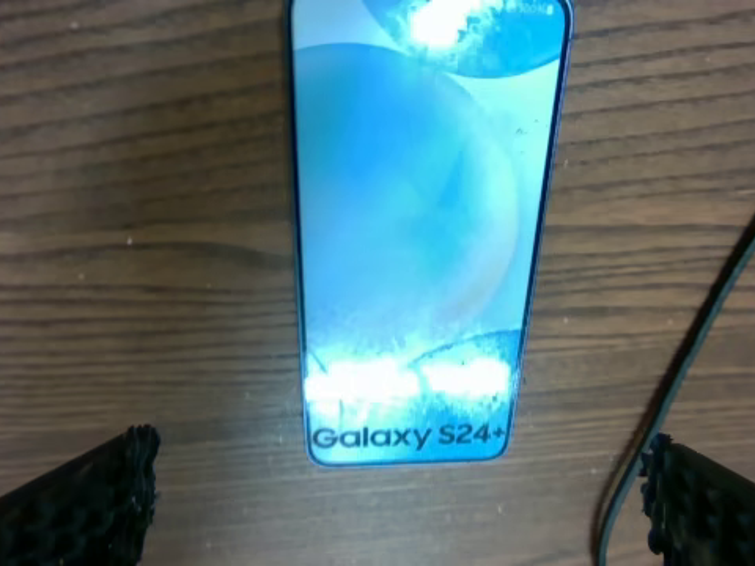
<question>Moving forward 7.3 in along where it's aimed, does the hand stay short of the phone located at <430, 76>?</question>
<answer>Nope.</answer>
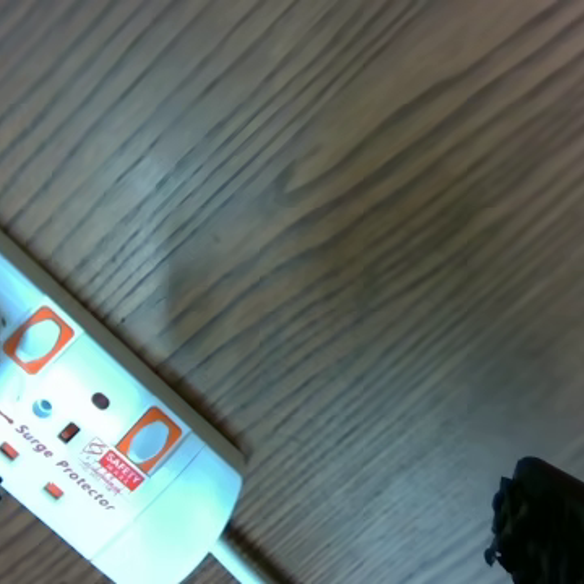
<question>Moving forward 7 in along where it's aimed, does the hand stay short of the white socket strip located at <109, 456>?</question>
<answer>Nope.</answer>
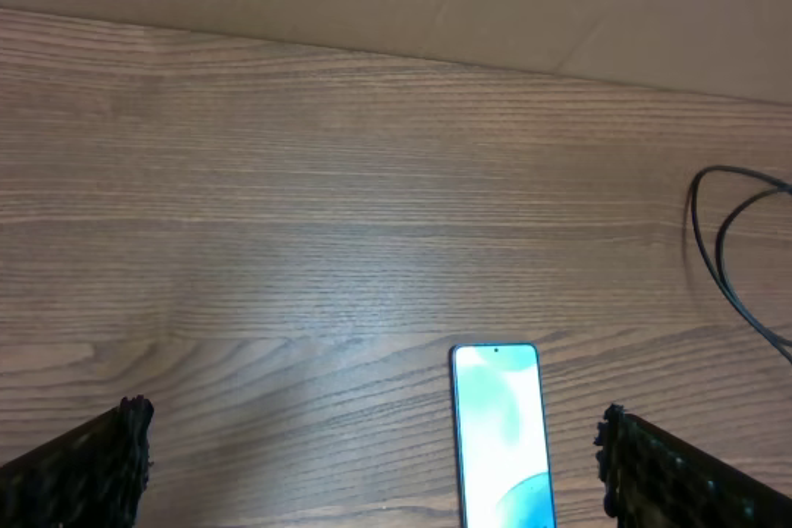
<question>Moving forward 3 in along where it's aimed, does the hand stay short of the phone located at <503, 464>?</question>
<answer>Yep.</answer>
